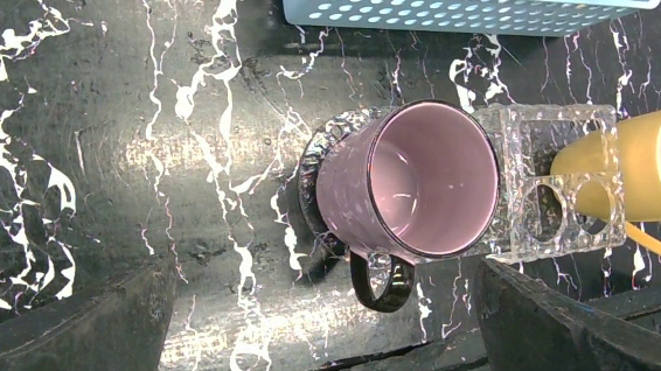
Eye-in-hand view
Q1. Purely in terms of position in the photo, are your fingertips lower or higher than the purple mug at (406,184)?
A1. lower

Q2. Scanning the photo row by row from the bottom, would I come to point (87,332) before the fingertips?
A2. yes

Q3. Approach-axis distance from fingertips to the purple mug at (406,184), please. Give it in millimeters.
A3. about 168 mm

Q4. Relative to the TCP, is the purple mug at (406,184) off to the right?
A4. yes

